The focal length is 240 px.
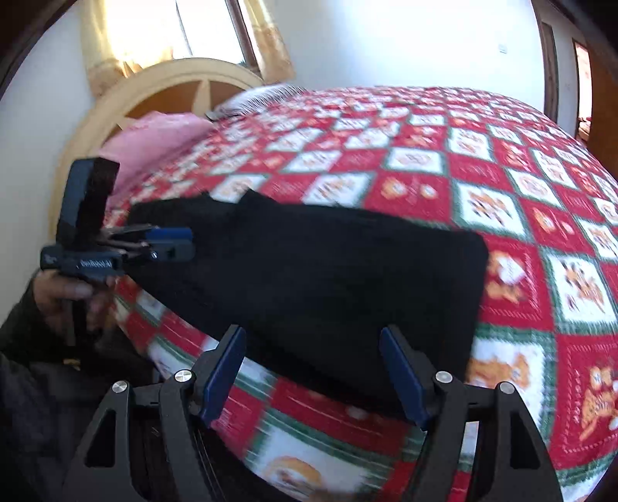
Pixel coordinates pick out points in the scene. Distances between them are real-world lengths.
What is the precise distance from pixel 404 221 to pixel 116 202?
870mm

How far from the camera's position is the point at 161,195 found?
17.72 inches

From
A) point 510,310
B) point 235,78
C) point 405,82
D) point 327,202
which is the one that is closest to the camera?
point 510,310

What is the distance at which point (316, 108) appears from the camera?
0.67m

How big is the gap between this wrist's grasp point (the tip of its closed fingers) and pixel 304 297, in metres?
0.04

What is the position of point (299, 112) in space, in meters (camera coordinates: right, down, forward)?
(-0.039, -0.516, 0.682)

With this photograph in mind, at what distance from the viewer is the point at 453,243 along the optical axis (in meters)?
0.16

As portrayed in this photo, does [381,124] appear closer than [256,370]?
No

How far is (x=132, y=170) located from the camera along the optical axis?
0.59 m

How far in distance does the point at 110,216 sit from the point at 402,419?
2.809 ft

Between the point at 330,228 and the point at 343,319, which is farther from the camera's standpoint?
the point at 330,228

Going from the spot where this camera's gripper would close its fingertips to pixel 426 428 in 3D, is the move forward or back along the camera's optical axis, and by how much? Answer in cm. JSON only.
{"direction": "back", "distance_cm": 7.4}

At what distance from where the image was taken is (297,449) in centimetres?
11.5

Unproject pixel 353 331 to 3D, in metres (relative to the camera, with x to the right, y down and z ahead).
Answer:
(0.027, 0.041, 0.144)

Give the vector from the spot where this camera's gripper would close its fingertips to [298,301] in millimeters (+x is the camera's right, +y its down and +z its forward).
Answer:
(-10, -11, 39)

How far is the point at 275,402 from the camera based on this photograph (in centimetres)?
14.1

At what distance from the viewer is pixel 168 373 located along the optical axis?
177 mm

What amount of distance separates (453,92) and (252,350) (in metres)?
1.30

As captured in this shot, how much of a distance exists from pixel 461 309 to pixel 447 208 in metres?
0.12

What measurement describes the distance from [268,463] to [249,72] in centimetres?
202.4

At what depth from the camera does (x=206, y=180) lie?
41.4 centimetres

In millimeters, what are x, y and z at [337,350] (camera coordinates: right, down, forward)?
(16, 53, 139)

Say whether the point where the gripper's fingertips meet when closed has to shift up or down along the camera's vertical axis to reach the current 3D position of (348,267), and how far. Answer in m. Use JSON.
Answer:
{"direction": "up", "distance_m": 0.035}

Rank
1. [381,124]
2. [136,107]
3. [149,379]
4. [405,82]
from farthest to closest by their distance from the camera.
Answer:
[405,82]
[136,107]
[381,124]
[149,379]

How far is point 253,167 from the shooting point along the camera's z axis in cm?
39.6

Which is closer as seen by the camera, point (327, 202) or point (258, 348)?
point (258, 348)

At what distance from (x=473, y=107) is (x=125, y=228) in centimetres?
95.7
